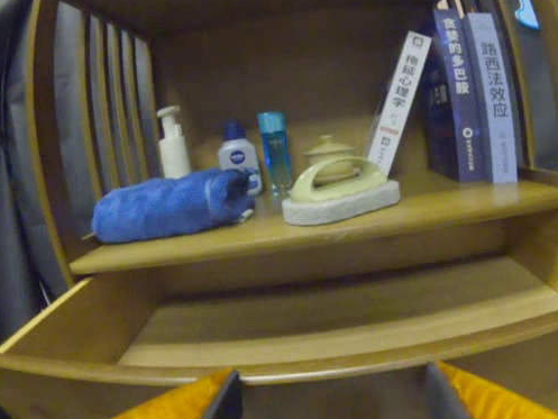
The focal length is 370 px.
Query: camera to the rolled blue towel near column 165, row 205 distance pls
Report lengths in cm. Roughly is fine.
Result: The rolled blue towel near column 165, row 205 sits 36 cm from the camera.
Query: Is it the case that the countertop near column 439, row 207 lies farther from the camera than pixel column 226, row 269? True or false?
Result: false
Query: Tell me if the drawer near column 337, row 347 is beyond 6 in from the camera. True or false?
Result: true
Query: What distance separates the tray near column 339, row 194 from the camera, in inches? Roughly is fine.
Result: The z-distance from the camera to the tray near column 339, row 194 is 13 in.
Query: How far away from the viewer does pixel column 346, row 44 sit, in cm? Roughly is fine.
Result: The z-distance from the camera to pixel column 346, row 44 is 59 cm.
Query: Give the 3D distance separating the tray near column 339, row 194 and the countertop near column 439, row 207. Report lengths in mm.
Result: The tray near column 339, row 194 and the countertop near column 439, row 207 are 97 mm apart.
